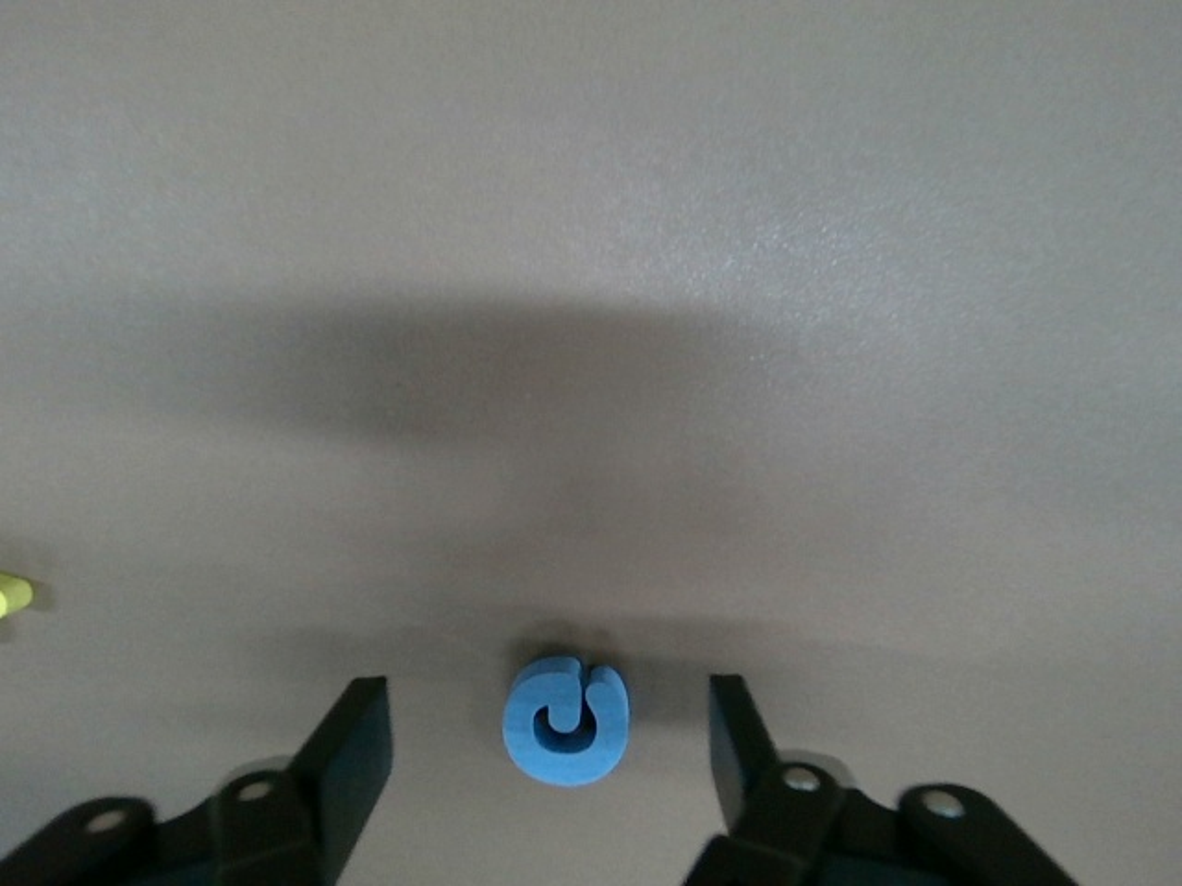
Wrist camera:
The blue letter at 564,720 is roughly 3.1 cm across.
From the lens, the blue letter at 564,720 is about 17.5 cm away.
